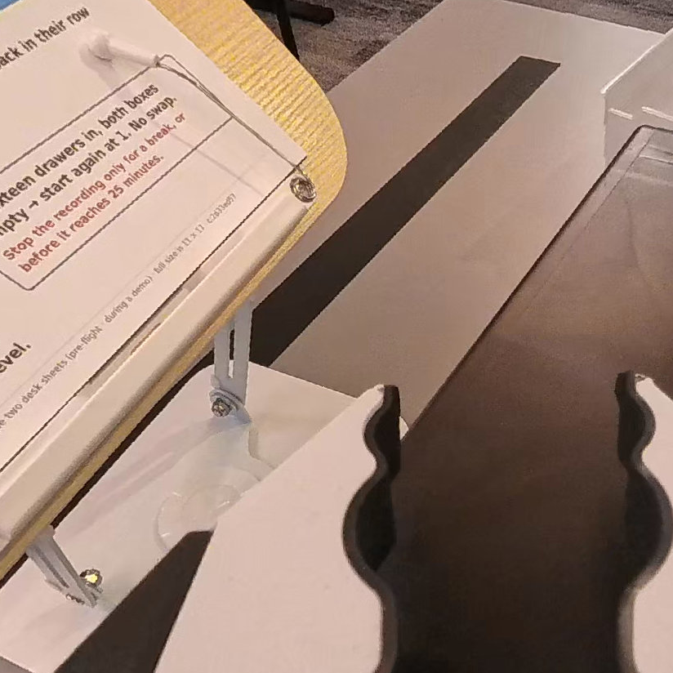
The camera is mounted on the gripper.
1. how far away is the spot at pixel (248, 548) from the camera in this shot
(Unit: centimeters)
The camera is 9.1 cm from the spot at pixel (248, 548).
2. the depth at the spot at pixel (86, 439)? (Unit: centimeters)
About 24.6 cm from the camera.
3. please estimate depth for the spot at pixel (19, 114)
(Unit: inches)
It's about 11.8 in away.
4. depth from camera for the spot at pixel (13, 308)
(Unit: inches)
The depth is 10.6 in.
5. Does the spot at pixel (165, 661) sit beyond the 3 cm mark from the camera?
Yes.
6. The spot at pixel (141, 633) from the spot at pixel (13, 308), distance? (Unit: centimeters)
Around 21.1 cm, point to point.
